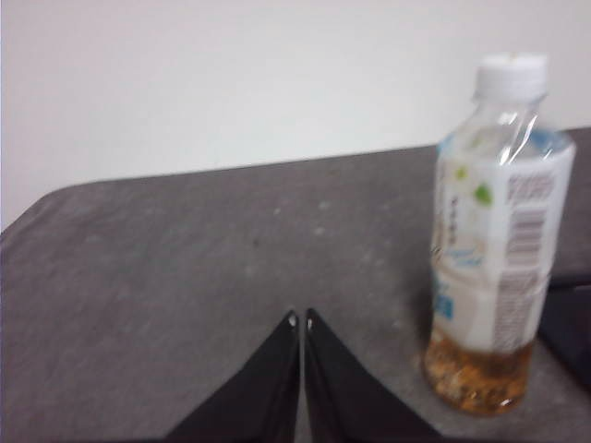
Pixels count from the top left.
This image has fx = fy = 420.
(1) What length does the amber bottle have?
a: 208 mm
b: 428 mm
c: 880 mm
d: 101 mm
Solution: a: 208 mm
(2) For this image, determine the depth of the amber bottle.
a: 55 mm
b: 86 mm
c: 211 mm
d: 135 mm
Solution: c: 211 mm
